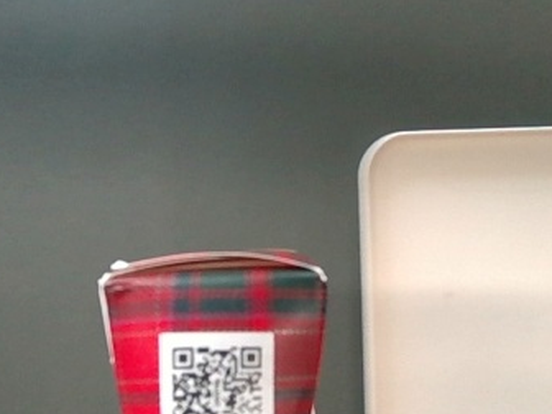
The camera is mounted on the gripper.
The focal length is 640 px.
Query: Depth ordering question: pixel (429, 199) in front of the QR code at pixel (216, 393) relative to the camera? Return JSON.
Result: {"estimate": false}
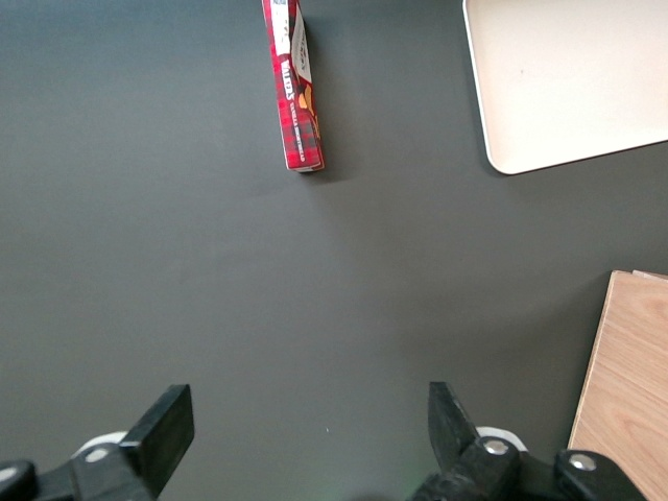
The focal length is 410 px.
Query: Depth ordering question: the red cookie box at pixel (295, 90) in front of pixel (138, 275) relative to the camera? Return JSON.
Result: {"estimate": true}
